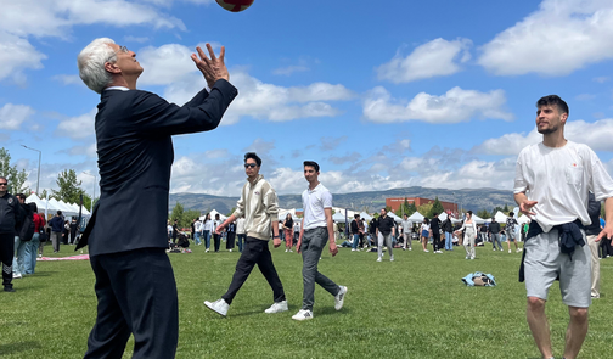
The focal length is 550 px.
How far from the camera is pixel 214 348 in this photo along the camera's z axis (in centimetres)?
543

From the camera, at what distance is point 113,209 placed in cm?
268

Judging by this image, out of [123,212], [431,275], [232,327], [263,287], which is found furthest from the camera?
[431,275]

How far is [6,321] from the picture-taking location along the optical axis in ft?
23.4

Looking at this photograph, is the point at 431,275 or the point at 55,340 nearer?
the point at 55,340

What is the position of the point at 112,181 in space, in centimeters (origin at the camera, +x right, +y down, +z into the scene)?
(-98, 1, 275)

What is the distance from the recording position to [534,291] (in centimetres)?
426

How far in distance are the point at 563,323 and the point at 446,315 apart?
4.71 ft

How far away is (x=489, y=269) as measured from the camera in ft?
53.9

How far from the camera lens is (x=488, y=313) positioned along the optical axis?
25.4 ft

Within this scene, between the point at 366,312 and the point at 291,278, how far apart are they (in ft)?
18.0

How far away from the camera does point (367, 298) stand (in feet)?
30.6

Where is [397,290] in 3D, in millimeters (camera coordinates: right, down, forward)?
(1757, 2152, 10656)

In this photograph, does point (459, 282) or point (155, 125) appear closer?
point (155, 125)

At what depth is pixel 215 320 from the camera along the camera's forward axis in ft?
23.4

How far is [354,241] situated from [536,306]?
2738 centimetres

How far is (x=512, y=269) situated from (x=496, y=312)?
9.32 metres

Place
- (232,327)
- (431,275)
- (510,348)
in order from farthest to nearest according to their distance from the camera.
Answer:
(431,275), (232,327), (510,348)

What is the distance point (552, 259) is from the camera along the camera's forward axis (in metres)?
4.26

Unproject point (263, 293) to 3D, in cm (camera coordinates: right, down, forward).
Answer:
(-79, 208, 992)

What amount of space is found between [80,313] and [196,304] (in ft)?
5.71

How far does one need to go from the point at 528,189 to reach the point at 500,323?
3.02m

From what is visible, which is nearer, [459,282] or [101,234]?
[101,234]
